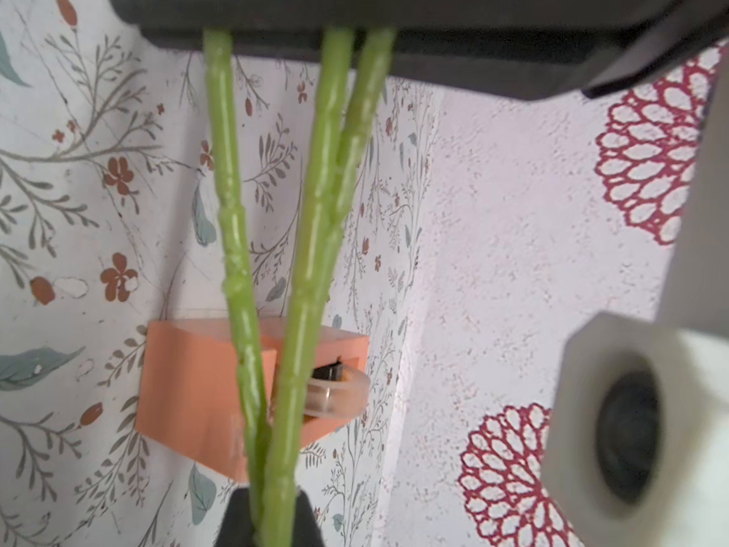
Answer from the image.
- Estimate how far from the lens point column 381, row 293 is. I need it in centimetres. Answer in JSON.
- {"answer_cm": 44.4}
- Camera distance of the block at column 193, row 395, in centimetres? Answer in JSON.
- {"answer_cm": 15.0}
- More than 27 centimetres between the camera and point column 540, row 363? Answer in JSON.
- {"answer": true}
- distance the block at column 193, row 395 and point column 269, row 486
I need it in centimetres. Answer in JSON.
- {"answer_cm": 7.7}
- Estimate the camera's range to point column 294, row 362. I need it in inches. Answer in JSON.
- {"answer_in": 3.4}
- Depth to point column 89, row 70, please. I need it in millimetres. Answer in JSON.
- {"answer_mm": 126}
